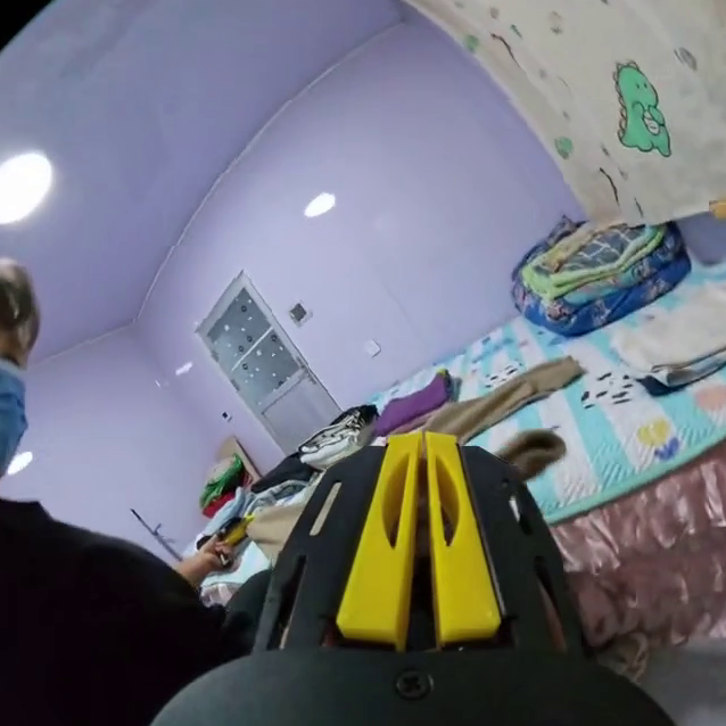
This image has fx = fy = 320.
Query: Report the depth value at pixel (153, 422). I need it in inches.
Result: About 120.1 in from the camera.
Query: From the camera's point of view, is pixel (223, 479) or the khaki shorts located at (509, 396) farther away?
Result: My answer is pixel (223, 479).
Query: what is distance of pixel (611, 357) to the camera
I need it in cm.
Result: The camera is 70.5 cm from pixel (611, 357).
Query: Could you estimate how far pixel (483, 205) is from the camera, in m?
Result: 1.829 m from the camera.
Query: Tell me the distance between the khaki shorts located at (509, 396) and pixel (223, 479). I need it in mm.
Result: Somewhere around 2942 mm.
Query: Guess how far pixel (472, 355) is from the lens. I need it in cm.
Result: Its depth is about 173.4 cm.
